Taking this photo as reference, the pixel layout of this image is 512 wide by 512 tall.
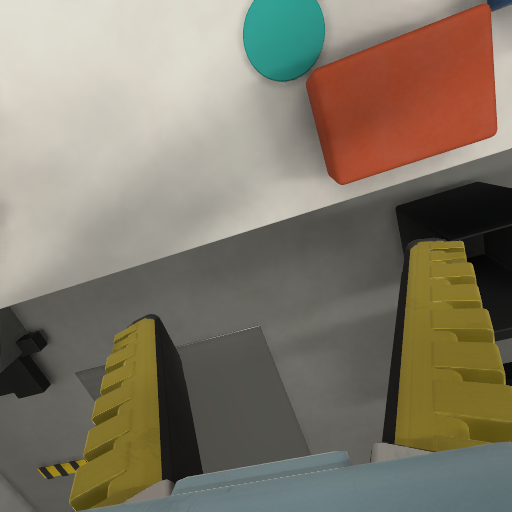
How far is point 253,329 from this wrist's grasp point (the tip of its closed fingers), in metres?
1.482

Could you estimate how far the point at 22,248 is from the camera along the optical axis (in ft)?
1.691

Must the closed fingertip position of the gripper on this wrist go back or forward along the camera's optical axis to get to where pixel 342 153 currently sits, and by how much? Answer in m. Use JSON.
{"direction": "forward", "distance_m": 0.220}

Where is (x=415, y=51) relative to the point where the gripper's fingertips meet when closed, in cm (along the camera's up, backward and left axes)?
(23.1, -17.9, -15.1)

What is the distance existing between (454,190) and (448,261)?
1.379 meters

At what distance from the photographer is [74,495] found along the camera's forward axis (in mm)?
67

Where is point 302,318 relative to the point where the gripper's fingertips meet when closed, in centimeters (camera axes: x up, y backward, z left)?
(-28.7, -140.7, -21.9)

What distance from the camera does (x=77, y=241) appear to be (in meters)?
0.505

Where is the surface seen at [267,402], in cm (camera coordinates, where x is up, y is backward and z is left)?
(-82.7, -176.2, -6.5)

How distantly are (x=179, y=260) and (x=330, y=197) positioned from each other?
3.645ft

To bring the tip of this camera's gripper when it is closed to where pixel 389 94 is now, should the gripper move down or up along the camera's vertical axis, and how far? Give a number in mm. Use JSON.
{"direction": "up", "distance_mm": 195}

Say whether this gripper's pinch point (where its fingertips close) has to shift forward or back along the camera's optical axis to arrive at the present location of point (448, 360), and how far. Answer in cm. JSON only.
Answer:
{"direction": "back", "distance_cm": 7.2}

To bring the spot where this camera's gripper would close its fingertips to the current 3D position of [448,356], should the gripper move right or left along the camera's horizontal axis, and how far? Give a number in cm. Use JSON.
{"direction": "right", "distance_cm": 3.0}

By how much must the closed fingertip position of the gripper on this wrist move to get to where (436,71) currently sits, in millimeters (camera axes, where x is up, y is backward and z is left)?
(214, -185, -175)

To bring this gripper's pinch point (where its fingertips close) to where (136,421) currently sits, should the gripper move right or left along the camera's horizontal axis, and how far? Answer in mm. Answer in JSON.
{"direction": "left", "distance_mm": 43}

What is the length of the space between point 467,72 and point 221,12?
287 mm

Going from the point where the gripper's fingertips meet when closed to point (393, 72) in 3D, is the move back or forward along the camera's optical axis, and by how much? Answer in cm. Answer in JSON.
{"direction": "forward", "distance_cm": 18.7}

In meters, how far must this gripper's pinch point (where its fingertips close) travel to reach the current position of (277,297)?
1.384

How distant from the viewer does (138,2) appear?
380mm

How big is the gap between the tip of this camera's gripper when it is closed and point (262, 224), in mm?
347
